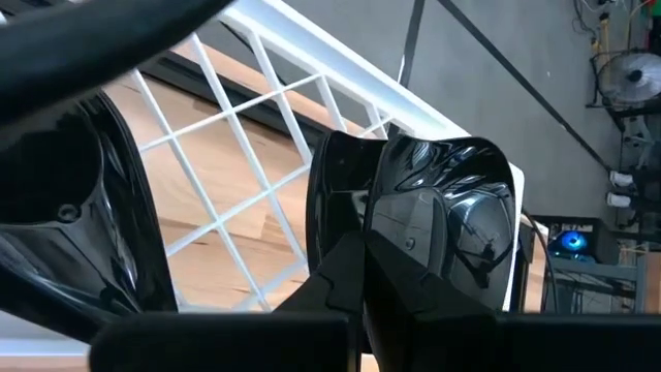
### The glossy black plate seen at column 453, row 223 — depth, in centimeters? Leave out the unit.
13

### Measure the straight-line distance from the point at column 562, row 16 to the point at column 463, row 59. (Unit: centimeters) Leave out the unit.
169

### Looking at this photo, what's the depth of the point at column 483, row 33, in centimeters? Leave out the unit.
218

### How far back from the lens is the point at column 463, row 59, in centimeters? Leave out the unit.
203

### Not the pixel distance, the real one: how far is the point at column 483, row 33 from the glossy black plate seen at column 453, row 223, in centimeters? Leave out the unit.
248

### Give me the direct distance from the point at column 315, row 320 to the point at column 548, row 161. (Unit: centimeters) Leave out the unit.
317

### Tell which is farther away: the point at column 315, row 320 or the point at column 642, row 87.
point at column 642, row 87

